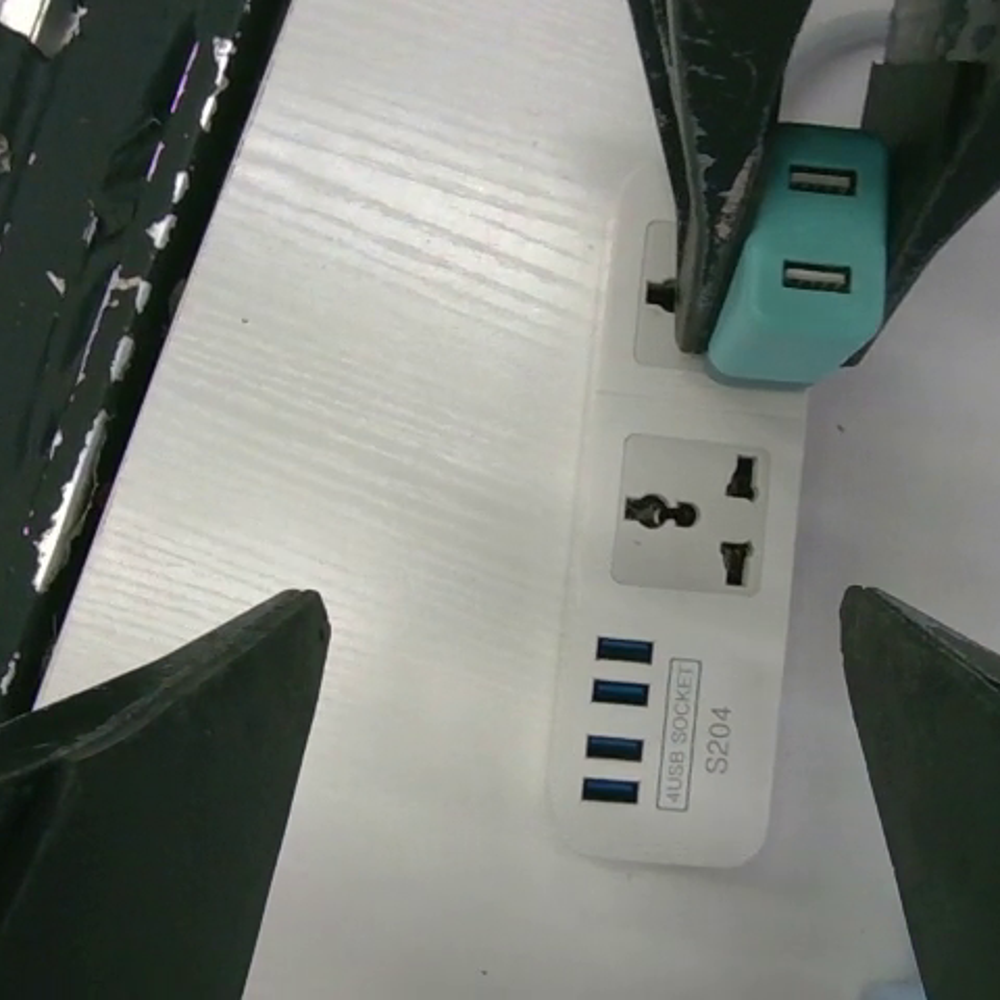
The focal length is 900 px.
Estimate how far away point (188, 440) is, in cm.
22.7
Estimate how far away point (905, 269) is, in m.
0.164
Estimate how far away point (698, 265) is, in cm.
16.8
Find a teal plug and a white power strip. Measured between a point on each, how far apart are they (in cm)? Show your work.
Teal plug: at (803, 311), depth ≈ 15.9 cm
White power strip: at (673, 630), depth ≈ 20.3 cm
Gap across the image ≈ 6.5 cm
Depth gap = 20.3 - 15.9 = 4.4 cm
Total distance = sqrt(gap across the image^2 + depth gap^2) = sqrt(6.5^2 + 4.4^2) = 7.8 cm
